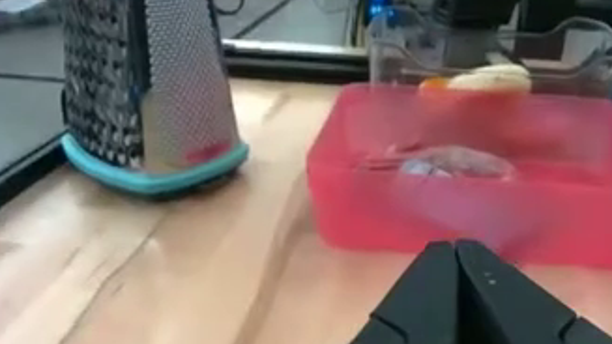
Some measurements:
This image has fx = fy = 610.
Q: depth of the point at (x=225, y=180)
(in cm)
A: 54.0 centimetres
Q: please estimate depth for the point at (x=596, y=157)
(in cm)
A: 52.8 centimetres
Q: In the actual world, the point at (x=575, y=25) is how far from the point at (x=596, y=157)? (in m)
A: 0.184 metres
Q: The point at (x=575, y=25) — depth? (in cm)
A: 63.0 centimetres
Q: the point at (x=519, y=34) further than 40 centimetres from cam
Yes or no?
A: yes
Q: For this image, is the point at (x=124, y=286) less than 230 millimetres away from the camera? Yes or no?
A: no
